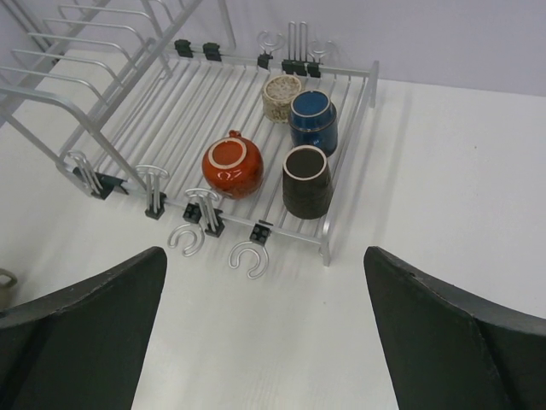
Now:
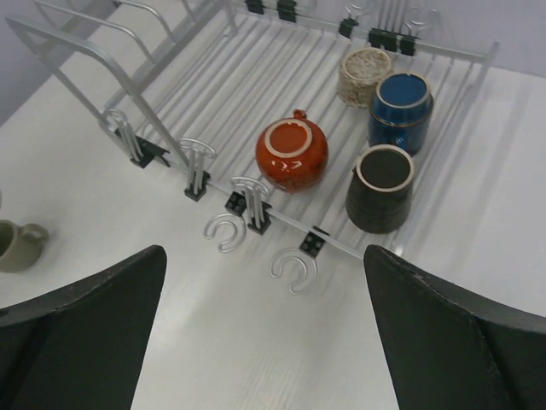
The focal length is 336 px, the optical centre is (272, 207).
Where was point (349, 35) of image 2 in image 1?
[267, 67]
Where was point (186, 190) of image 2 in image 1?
[146, 211]
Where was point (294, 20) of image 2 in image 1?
[220, 60]
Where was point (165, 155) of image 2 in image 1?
[123, 184]
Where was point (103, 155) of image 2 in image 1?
[61, 197]
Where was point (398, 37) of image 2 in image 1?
[305, 64]
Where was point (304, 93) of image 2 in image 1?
[237, 118]
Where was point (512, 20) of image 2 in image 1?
[386, 44]
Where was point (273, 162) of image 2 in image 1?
[218, 174]
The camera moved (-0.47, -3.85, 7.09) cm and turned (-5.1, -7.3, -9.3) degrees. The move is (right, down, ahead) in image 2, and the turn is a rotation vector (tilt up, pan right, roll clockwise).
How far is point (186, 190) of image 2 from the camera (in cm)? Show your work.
In image 1: (146, 211)
Lens distortion: small
Corrected for the turn = (146, 211) rotated by (5.1, 7.3, 9.3) degrees = (196, 165)
Parallax in y = 165 - 190 = -25 px
Pixels from centre = 165 - 207 = -42 px
Depth = (focal length * move down - pixels from centre * move ahead) / parallax = (336 * (-3.85) - (-42) * 7.09) / (-25) = (-1293.6 - (-297.78)) / (-25) = -995.82 / (-25) = 39.8 cm
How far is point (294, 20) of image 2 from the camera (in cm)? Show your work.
In image 1: (220, 60)
Lens distortion: small
Corrected for the turn = (220, 60) rotated by (5.1, 7.3, 9.3) degrees = (289, 21)
Parallax in x = 289 - 294 = -5 px, too small to triangulate
Depth ≈ 50.7 cm
